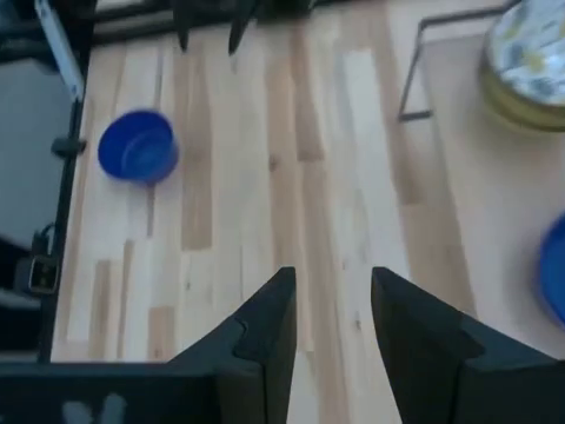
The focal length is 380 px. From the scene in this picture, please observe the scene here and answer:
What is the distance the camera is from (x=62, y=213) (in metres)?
0.609

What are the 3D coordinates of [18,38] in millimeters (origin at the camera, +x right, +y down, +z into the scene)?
(-497, -327, 732)

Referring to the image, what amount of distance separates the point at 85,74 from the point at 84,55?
0.122 feet

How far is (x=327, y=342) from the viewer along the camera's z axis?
18.68 inches

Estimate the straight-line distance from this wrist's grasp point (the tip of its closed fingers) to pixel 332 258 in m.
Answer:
0.407

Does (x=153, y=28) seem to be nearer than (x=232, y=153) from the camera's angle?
No

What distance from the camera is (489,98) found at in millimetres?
326

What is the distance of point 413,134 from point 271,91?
23.6cm

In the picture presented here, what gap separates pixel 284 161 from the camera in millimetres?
572

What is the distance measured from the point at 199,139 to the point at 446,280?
1.370ft

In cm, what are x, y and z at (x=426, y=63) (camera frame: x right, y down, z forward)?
(15.8, -16.3, 41.2)

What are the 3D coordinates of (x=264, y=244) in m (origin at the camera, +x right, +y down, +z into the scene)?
(-0.025, 0.045, 0.534)

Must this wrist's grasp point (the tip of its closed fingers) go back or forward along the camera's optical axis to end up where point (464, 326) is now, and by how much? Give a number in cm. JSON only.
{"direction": "back", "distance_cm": 4.1}

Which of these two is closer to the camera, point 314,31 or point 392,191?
point 392,191

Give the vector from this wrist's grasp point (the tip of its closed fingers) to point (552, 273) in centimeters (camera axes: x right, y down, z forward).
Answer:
(21.7, 3.4, 20.8)

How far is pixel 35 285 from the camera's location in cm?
54.1

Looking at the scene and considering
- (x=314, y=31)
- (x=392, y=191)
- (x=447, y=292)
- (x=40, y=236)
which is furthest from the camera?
(x=314, y=31)

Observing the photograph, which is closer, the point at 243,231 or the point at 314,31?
the point at 243,231

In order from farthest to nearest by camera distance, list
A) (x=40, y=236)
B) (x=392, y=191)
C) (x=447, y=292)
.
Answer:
(x=40, y=236)
(x=392, y=191)
(x=447, y=292)

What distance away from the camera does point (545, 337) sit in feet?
0.992

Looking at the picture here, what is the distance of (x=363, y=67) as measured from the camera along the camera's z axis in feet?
1.984

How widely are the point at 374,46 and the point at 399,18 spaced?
2.77 inches

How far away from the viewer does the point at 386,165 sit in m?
0.541

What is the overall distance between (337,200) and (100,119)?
0.431 metres

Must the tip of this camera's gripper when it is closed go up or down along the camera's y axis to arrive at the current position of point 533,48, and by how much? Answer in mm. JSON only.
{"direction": "up", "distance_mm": 163}

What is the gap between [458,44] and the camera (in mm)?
413

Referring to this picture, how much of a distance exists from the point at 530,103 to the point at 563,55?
8.0 cm
